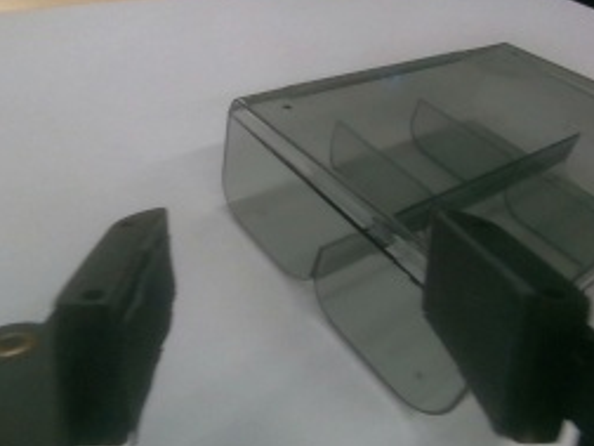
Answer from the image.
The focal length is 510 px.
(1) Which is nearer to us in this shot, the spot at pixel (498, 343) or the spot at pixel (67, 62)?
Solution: spot at pixel (498, 343)
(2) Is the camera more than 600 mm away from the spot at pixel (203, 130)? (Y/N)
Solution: N
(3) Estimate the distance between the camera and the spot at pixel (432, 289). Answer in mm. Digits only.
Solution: 101
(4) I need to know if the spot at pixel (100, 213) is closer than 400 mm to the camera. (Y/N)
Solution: Y
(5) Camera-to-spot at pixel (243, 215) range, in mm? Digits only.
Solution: 214
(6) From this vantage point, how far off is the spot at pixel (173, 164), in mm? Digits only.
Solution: 236
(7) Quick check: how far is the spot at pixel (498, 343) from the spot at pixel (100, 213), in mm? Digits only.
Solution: 169
